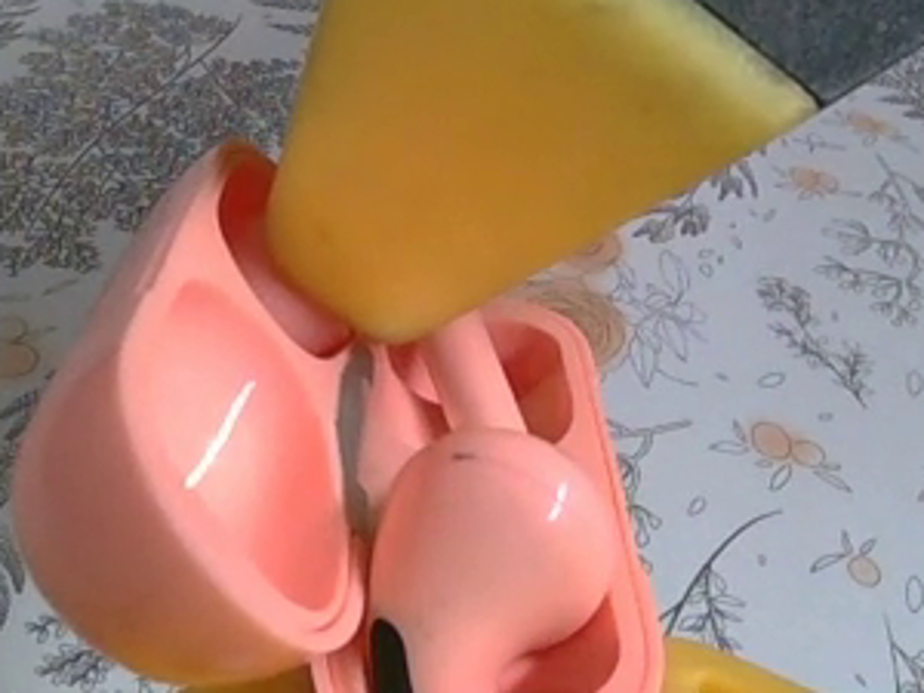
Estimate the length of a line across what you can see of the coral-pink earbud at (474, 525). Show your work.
Actual size: about 1.4 cm
Edges: (386, 503), (613, 560)
Size in the image = sqrt((613 - 386)^2 + (560 - 503)^2) = 234 px
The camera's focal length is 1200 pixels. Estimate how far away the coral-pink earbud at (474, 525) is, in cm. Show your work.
Distance = focal length * actual size / size in the image = 1200 * 1.4 / 234 = 7.2 cm
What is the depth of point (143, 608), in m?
0.060
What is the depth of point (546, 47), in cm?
8.0
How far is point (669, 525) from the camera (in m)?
0.284
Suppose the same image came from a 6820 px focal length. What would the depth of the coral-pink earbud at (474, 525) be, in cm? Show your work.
Distance = focal length * actual size / size in the image = 6820 * 1.4 / 234 = 40.8 cm
